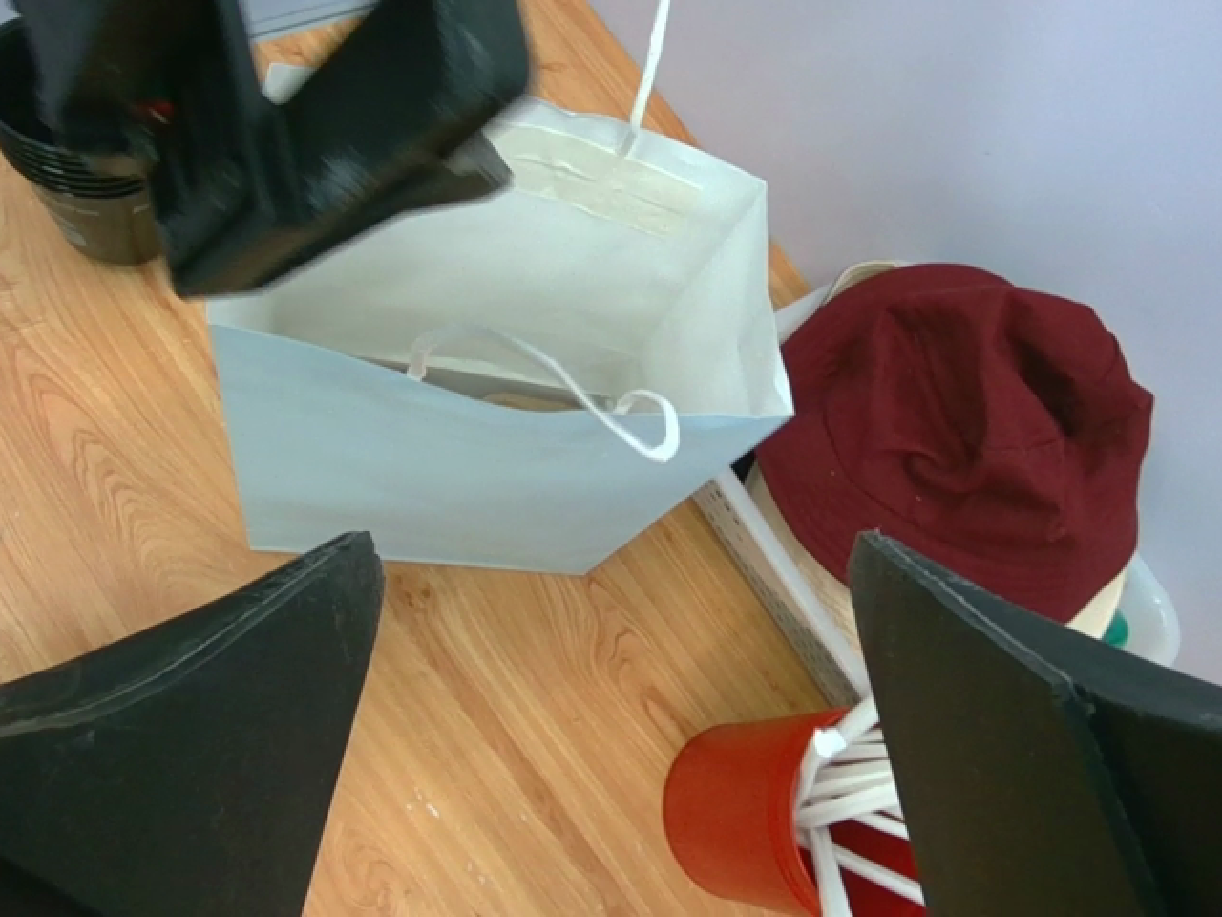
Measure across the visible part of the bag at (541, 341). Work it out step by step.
Actual span ~ 31.9 cm
Endpoints: (249, 534), (765, 195)
Span in the image = sqrt((765 - 249)**2 + (534 - 195)**2) = 617 px
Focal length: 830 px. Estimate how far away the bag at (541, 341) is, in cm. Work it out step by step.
Distance from the camera = focal length * actual span / span in the image = 830 * 31.9 / 617 = 42.9 cm
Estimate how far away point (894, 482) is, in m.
0.46
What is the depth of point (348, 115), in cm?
12.1
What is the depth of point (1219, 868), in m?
0.06
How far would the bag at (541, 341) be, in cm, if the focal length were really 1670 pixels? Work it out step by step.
Distance from the camera = focal length * actual span / span in the image = 1670 * 31.9 / 617 = 86.3 cm
